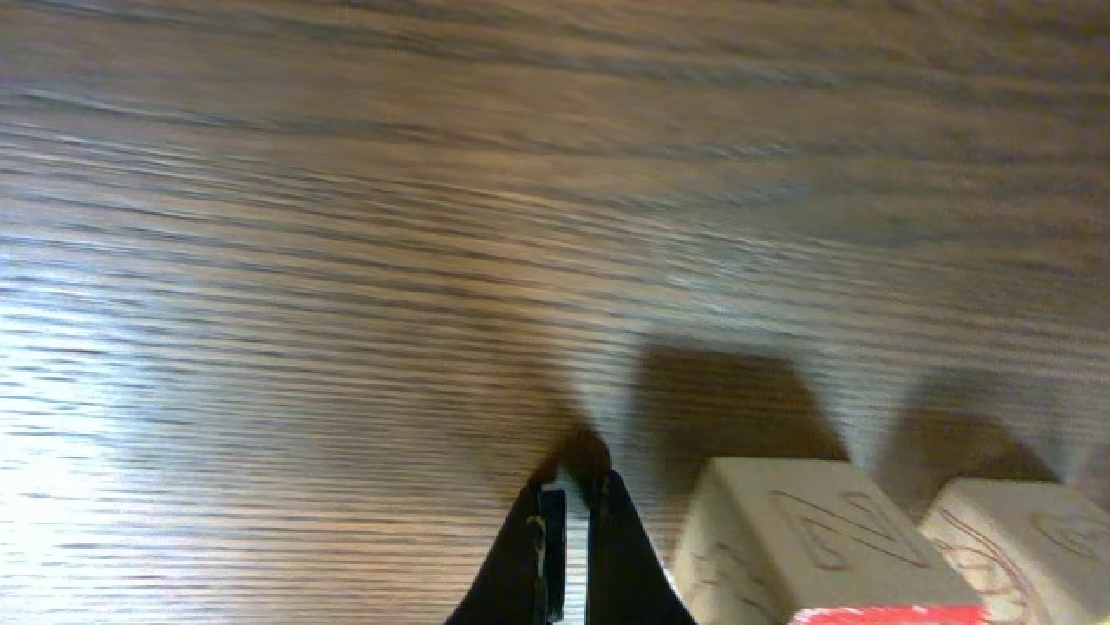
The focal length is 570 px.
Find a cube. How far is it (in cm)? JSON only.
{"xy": [803, 552], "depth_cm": 7.9}
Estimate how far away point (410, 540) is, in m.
0.097
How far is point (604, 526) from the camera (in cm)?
7.5
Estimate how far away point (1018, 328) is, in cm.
9.7
